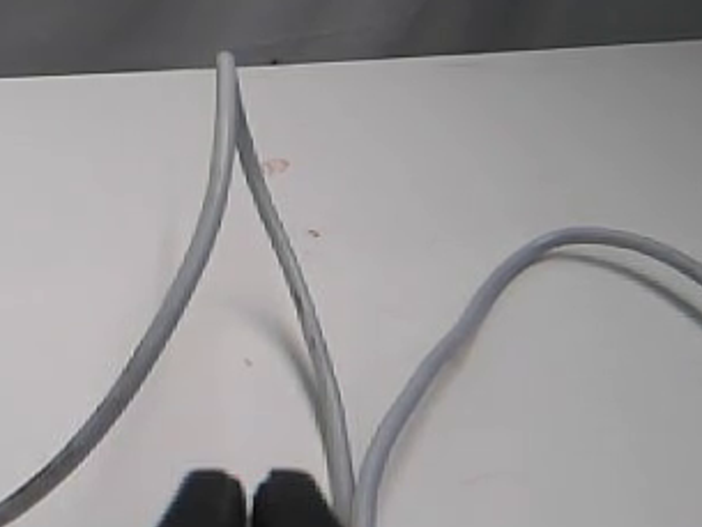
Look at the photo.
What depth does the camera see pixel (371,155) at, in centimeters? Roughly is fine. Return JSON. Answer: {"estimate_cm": 59}
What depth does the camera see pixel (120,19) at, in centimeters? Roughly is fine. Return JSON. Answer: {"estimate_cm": 95}
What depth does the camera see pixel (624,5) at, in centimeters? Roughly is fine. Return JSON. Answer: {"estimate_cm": 102}
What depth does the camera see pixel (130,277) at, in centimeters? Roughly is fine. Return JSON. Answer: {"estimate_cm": 49}
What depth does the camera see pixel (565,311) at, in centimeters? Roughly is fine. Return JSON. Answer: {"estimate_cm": 48}
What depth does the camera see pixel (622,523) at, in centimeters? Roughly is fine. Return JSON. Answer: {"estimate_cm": 38}
